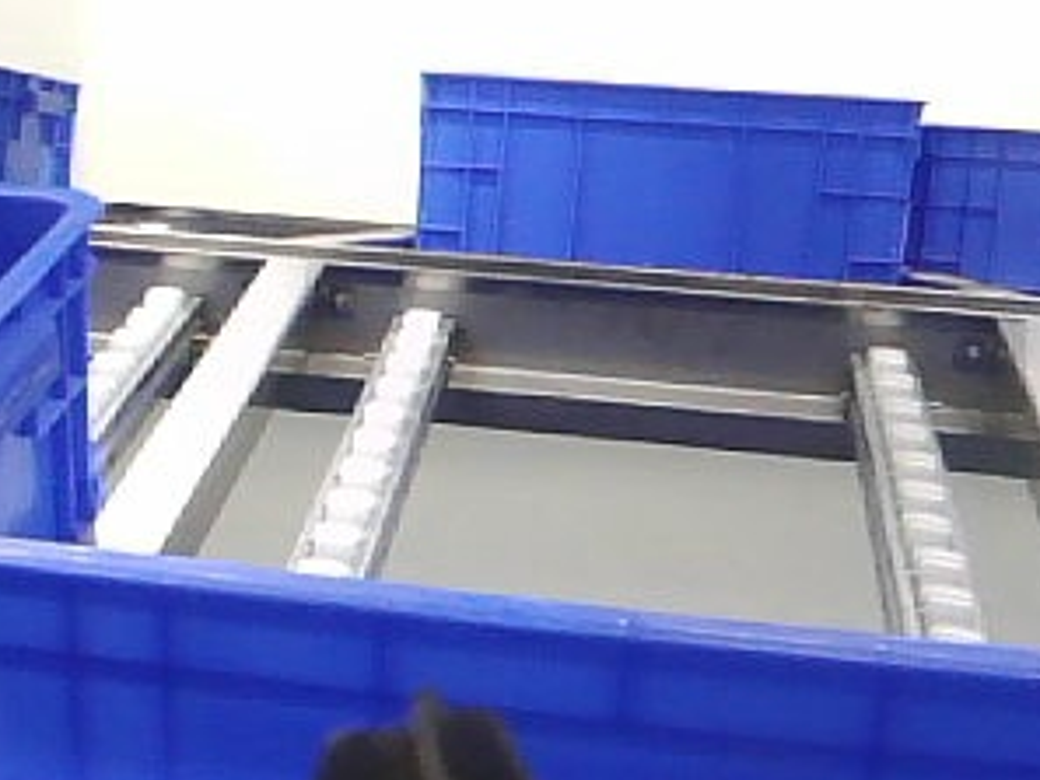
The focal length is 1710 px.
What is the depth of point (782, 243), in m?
1.426
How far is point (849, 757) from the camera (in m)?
0.470
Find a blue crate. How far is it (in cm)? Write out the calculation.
Position in the image: (583, 173)
Edge pixels: (420, 164), (909, 192)
Span in pixels = sqrt((909 - 420)^2 + (192 - 164)^2) = 490 px
Physical span: about 40.1 cm
Distance = focal length * physical span / span in pixels = 1710 * 40.1 / 490 = 139.9 cm
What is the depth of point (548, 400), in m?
1.105
